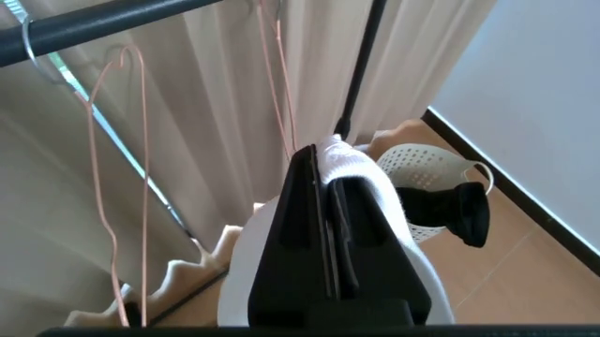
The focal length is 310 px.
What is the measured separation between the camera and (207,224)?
1134mm

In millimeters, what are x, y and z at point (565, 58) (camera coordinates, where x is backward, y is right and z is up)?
(-1099, 975, 408)

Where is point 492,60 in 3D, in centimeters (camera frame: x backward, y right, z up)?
(-130.6, 84.2, 47.6)

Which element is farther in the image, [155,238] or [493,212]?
[493,212]

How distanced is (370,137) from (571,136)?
83.0 centimetres

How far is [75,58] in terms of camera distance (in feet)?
1.407

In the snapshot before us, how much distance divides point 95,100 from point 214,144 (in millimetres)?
322

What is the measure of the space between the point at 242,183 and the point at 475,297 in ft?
3.621

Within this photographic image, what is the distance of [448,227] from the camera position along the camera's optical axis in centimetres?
112.1

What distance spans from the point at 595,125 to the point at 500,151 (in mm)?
395

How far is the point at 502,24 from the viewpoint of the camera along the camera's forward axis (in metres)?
1.208

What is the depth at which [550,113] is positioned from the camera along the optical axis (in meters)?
1.229

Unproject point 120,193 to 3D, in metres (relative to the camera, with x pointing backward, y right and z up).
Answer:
(-0.745, -0.434, -0.056)

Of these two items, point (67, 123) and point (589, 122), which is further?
point (589, 122)

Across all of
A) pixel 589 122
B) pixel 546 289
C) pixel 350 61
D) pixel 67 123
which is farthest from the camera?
pixel 546 289

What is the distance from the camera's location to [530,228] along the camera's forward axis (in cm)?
148.1

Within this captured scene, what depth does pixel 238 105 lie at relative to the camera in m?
0.828

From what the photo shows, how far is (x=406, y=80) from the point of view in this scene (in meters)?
1.313

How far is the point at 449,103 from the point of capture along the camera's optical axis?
1598mm

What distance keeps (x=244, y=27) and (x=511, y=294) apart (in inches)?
58.73

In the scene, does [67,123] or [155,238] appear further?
[155,238]

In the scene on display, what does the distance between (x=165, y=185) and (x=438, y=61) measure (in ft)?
4.108

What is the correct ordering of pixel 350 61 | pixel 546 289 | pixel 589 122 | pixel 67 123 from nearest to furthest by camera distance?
pixel 67 123 → pixel 350 61 → pixel 589 122 → pixel 546 289
